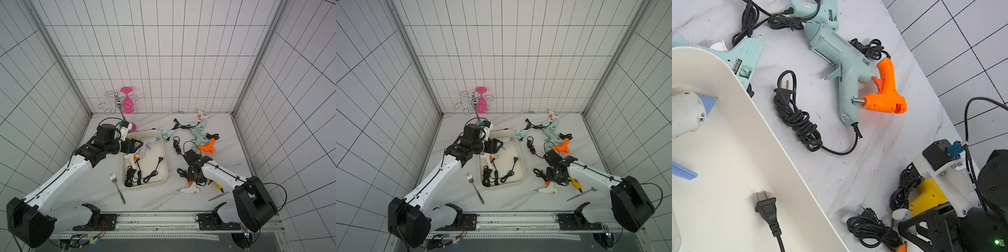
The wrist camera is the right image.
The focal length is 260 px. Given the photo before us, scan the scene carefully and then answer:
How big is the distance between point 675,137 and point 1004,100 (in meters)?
0.68

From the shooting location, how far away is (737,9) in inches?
16.32

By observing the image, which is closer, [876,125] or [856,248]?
[856,248]

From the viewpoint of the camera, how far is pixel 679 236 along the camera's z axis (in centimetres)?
22.5

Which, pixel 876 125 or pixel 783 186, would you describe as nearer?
pixel 783 186

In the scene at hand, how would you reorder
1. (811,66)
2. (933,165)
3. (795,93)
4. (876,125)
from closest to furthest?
(933,165), (795,93), (811,66), (876,125)

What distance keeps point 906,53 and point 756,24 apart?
1.365 feet

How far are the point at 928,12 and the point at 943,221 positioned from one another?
1.771ft

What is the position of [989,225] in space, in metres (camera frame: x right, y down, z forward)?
(0.154, 0.102, 0.323)

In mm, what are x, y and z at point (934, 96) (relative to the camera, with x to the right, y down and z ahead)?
(220, -66, 725)

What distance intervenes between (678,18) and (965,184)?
447mm

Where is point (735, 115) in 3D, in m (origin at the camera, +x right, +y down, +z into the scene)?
(-0.131, -0.013, 0.303)

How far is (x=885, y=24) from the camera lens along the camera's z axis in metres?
0.71

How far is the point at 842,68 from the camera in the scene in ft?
1.60

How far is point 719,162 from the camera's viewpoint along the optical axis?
11.81 inches

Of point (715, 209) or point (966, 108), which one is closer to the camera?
point (715, 209)

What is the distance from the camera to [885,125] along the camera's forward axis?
55.3 centimetres

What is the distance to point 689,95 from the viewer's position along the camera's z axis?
265 millimetres

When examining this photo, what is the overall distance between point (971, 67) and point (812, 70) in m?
0.41

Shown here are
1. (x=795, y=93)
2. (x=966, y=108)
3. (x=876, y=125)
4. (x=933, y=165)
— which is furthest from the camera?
(x=966, y=108)

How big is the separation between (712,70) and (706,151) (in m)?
0.10

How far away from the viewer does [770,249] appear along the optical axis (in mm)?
306

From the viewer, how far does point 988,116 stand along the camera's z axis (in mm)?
707
